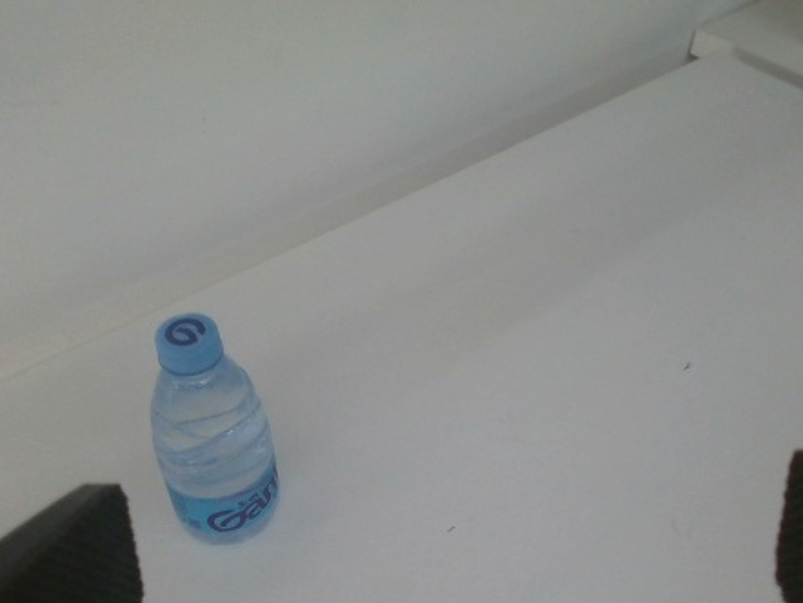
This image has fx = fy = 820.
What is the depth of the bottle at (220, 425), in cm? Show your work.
Real span: about 6.1 cm
Edges: (153, 439), (265, 417)
Apparent span = sqrt((265 - 153)^2 + (439 - 417)^2) = 114 px
Distance = focal length * real span / apparent span = 820 * 6.1 / 114 = 43.9 cm
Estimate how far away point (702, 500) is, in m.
0.534
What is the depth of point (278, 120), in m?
0.681
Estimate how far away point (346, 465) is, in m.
0.555
